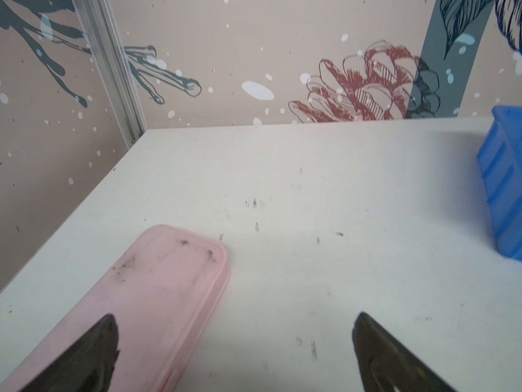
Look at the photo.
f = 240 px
**Question:** How far from the tips of my gripper is the pink case located at [159, 292] in m? Number only.
**Answer:** 0.10

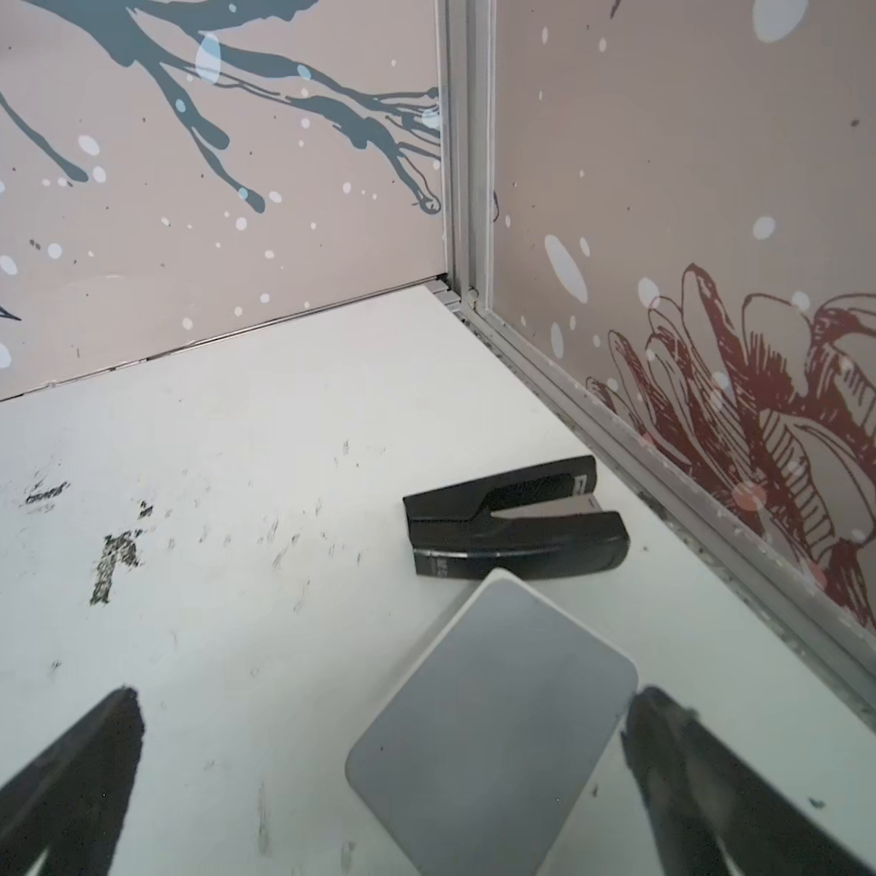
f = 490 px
**Question:** How far from the tips of my gripper is the stapler located at [515, 531] in m? Number only.
**Answer:** 0.15

